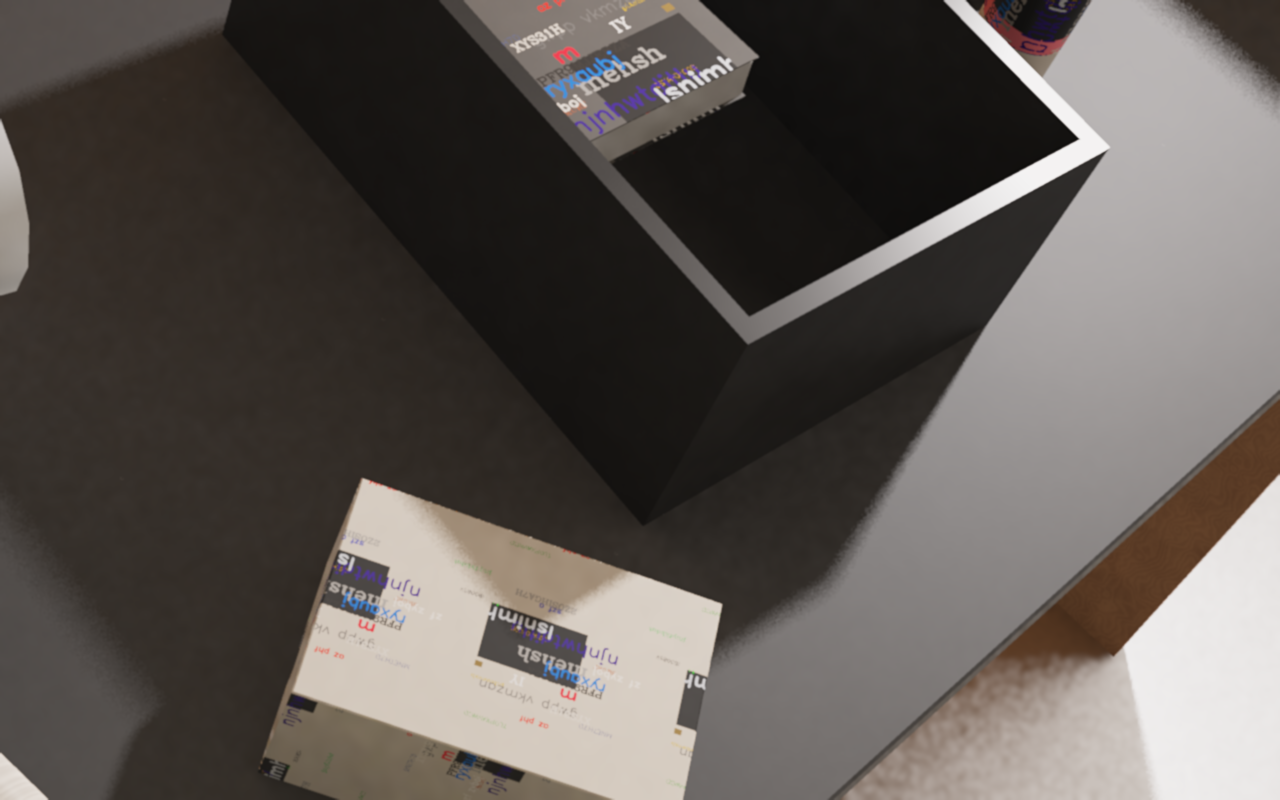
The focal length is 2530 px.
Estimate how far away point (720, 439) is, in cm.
136.7
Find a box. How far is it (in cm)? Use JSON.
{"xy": [487, 668], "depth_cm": 121.4}
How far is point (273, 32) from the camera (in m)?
1.471
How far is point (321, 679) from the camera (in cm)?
118.2
